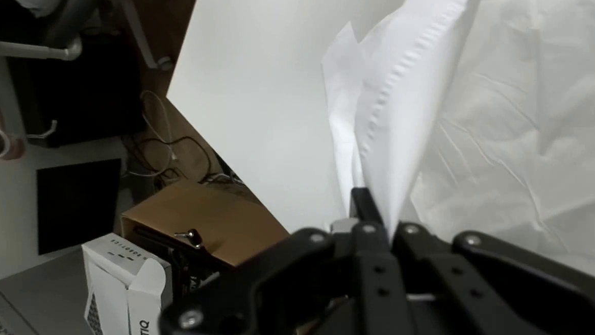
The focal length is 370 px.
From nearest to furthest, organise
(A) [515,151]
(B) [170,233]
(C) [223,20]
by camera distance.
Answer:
(A) [515,151]
(C) [223,20]
(B) [170,233]

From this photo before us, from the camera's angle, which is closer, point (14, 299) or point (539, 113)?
point (539, 113)

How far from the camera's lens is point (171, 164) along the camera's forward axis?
187.5 cm

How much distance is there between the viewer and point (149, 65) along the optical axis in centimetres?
164.9

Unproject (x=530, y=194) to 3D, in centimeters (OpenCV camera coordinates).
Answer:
(20.6, 2.4, 32.8)

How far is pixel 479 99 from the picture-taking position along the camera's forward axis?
334mm

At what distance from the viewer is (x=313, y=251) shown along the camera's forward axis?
0.11 m

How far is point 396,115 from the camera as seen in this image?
0.461ft

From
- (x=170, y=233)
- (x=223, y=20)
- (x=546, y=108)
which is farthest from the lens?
(x=170, y=233)

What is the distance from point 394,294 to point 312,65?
1.212 ft

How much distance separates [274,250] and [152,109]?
74.52 inches

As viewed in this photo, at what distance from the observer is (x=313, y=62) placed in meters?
0.43

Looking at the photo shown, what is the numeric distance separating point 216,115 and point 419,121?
44.0 centimetres

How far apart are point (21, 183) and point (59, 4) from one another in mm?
883

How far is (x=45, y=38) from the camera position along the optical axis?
126.6 cm

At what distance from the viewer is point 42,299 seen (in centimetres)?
166.8

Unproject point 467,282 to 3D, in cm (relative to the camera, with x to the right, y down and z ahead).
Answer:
(4.2, 2.9, 9.2)

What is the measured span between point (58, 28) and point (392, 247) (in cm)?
146.5

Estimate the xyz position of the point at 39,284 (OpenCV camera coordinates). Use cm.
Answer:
(-119.9, 54.5, 174.6)

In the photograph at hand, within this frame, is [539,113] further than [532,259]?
Yes

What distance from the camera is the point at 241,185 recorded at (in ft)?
5.16

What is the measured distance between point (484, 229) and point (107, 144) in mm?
1950

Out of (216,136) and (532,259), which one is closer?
(532,259)
